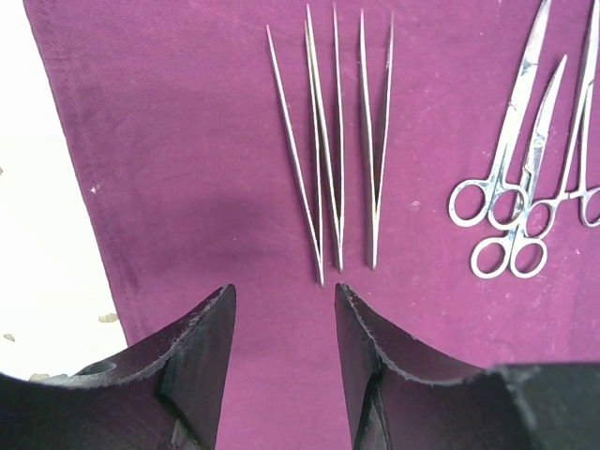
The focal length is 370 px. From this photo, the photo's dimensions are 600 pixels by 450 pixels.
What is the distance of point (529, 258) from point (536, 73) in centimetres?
12.1

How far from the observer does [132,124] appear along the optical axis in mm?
165

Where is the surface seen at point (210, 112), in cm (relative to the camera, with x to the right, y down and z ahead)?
(-4.5, -5.5, 17.1)

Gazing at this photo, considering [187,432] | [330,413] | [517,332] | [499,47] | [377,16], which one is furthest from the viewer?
[517,332]

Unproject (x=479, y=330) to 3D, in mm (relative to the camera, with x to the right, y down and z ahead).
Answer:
(126, 74, 263)

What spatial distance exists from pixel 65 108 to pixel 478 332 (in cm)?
28.3

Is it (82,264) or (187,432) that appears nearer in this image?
(187,432)

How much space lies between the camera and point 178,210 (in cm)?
18.2

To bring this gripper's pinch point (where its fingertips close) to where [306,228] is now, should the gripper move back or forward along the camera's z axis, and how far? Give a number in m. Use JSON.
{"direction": "forward", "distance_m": 0.055}

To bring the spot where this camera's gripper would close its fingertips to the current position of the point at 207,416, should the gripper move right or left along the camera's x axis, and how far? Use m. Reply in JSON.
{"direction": "left", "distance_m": 0.019}

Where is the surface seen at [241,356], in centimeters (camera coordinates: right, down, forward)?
(-3.9, 7.7, 21.8)

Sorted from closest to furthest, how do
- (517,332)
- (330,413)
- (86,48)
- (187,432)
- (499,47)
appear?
(187,432)
(86,48)
(499,47)
(330,413)
(517,332)

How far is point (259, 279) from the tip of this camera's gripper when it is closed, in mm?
60

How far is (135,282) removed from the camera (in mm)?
187

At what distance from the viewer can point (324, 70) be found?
179 mm

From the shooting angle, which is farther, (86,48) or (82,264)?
(82,264)

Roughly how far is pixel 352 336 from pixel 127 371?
56 millimetres

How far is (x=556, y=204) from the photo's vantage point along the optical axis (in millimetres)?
242

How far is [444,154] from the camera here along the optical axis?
211 millimetres

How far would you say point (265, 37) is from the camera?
0.167 meters

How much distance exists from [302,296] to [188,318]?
0.115m

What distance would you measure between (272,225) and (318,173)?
37 mm

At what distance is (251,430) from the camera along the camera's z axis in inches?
9.34

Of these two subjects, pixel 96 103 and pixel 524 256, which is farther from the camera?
pixel 524 256

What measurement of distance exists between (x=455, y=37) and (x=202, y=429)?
209mm

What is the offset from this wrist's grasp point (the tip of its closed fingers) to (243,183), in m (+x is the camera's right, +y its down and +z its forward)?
(-0.024, -0.047, 0.038)

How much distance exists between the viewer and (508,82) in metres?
0.207
